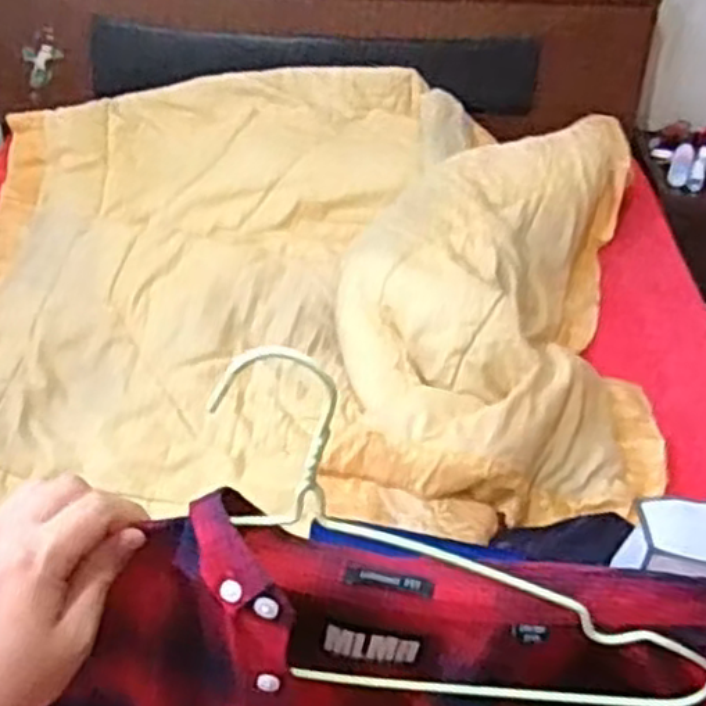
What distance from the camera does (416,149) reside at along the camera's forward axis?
2.104 m

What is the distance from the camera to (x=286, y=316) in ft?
5.720

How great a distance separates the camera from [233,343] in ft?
5.679

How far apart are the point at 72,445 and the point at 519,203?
100.8 cm

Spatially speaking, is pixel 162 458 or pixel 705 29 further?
pixel 705 29

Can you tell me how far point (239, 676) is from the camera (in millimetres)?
479

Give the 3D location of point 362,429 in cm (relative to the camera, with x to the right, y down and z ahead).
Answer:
(1.4, 12.1, 148.3)

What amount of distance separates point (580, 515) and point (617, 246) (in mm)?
800

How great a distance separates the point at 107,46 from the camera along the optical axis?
2211 mm

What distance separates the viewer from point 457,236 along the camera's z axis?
1801mm

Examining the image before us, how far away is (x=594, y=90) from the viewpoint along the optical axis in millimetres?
2361

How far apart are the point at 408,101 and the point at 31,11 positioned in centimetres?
92.0

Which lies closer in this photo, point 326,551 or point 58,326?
point 326,551

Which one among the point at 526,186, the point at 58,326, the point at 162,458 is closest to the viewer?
the point at 162,458

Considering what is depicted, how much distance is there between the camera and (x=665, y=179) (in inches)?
94.68

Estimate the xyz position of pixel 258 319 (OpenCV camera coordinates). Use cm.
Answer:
(-17.6, -6.1, 174.6)

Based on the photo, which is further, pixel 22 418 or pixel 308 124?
pixel 308 124

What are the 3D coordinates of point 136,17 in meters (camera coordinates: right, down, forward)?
(-0.531, -0.815, 2.336)

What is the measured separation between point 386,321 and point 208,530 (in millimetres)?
1202

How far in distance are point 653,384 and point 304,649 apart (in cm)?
140.5

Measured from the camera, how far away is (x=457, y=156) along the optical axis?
204.5 cm

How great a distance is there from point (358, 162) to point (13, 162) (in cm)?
78.9

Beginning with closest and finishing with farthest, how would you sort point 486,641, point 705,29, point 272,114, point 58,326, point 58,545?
point 58,545
point 486,641
point 58,326
point 272,114
point 705,29
